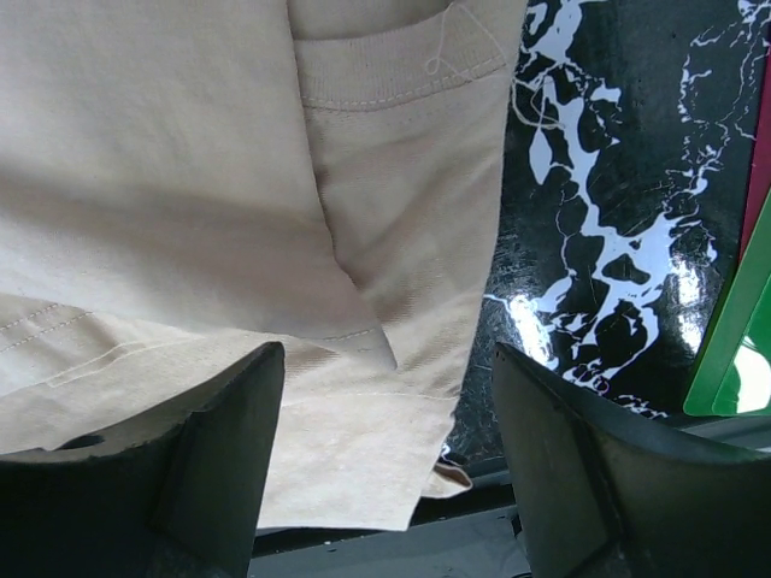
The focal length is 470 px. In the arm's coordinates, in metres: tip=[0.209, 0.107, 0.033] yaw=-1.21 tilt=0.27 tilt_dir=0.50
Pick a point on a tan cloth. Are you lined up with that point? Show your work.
Tan cloth: at (199, 228)
Where the gripper would land: (385, 337)
Gap right in the picture ≈ -0.056 m
Gap up in the picture ≈ 0.037 m
Picture right, in the arm's axes = (cos(yaw), sin(yaw)) = (cos(-1.21), sin(-1.21)) = (0.353, -0.936)
Picture up, in the arm's axes = (-sin(yaw), cos(yaw)) = (0.936, 0.353)
Move = gap right * picture right + gap up * picture up = -0.056 * (0.353, -0.936) + 0.037 * (0.936, 0.353) = (0.015, 0.065) m
New position = tip + move = (0.209, 0.107) + (0.015, 0.065) = (0.224, 0.172) m
Length of the move = sqrt(0.015^2 + 0.065^2) = 0.067 m
Lined up (within 0.02 m)? 0.067 >= 0.02, so no
